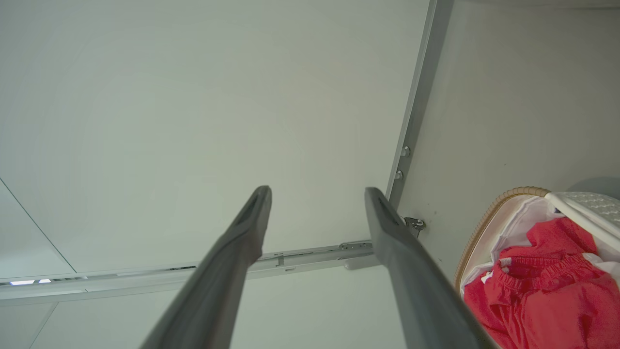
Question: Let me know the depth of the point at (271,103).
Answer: 629 millimetres

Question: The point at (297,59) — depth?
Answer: 582 millimetres

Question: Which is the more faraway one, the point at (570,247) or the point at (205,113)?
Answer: the point at (205,113)

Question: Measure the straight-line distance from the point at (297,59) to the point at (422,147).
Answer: 471 millimetres

